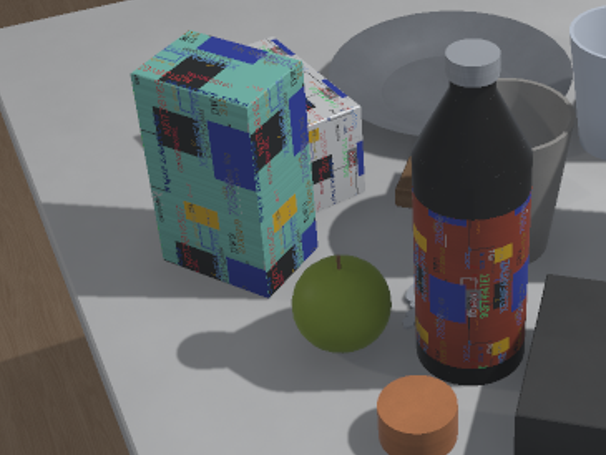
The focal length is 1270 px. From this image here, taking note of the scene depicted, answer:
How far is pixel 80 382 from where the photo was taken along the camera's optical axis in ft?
7.05

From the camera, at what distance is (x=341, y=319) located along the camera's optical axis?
78.5 cm

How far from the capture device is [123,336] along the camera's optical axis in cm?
85.1

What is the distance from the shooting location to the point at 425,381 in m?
0.76

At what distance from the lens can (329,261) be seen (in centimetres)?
80.6

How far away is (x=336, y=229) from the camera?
0.92 metres

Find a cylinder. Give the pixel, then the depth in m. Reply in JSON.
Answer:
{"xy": [417, 419], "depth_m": 0.737}

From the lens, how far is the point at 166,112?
0.82 metres

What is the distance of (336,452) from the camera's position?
75.6cm

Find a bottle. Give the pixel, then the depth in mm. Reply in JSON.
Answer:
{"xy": [470, 225], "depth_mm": 712}

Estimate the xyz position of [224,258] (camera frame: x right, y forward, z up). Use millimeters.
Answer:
(-53, 870, -21)
